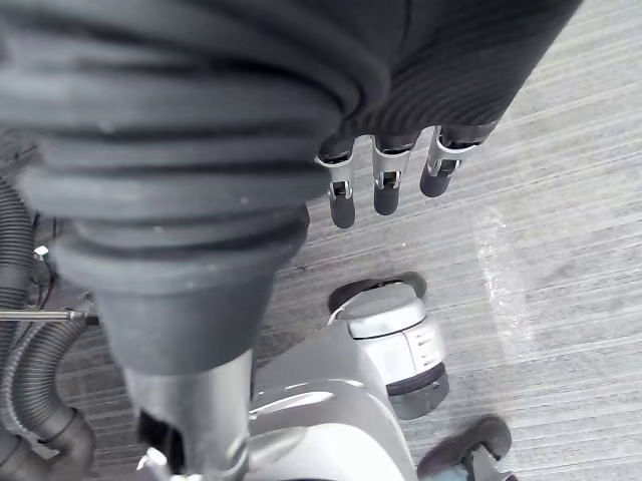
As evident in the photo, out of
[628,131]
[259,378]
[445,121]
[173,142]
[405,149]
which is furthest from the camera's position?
[628,131]

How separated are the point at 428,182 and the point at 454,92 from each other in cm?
9.9

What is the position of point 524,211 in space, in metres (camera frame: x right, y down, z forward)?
(0.378, -0.073, 0.540)

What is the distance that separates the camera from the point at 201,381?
0.064 m

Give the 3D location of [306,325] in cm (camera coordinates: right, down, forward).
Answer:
(-1.3, 15.2, 63.3)

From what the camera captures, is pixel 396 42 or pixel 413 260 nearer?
pixel 396 42

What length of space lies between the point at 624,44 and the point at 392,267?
1.828ft

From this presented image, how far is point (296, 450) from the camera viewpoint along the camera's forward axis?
0.116 m

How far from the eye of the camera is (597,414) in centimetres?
52.2

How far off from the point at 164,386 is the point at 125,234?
33 mm

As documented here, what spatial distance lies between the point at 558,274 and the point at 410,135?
56.8cm

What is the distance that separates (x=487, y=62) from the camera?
7.3cm

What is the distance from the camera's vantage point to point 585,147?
1.700 ft

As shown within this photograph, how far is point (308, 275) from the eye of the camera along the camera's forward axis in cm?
62.9

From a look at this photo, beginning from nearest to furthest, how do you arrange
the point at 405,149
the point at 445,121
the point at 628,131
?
1. the point at 445,121
2. the point at 405,149
3. the point at 628,131

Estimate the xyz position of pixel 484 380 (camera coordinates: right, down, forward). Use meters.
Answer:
(0.316, 0.236, 0.558)

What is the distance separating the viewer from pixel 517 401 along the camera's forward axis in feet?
1.796

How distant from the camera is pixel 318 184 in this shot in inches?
2.47

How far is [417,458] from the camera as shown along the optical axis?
58.8 centimetres

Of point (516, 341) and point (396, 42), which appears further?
point (516, 341)

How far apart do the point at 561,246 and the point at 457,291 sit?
0.188m

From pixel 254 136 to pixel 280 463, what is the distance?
11.5cm
